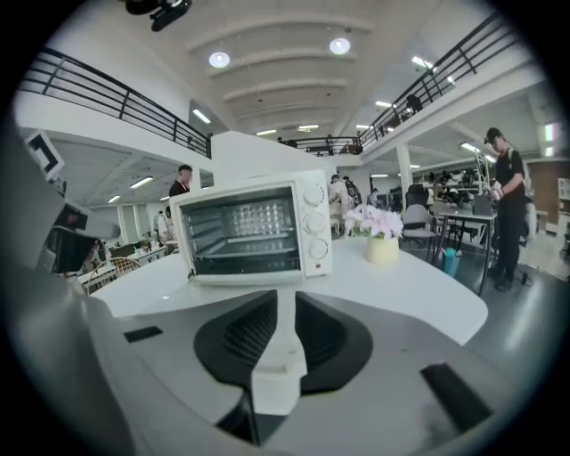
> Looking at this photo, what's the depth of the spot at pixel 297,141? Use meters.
5.403 meters, roughly.
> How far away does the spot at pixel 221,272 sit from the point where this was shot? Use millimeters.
I'd say 382 millimeters.
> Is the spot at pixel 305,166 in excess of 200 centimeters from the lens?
Yes.
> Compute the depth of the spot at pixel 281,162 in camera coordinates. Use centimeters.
The spot at pixel 281,162 sits about 394.1 centimeters away.
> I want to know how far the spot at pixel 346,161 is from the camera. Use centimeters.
Somewhere near 519.6 centimeters.
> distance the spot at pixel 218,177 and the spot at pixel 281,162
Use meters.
I'd say 2.180 meters.
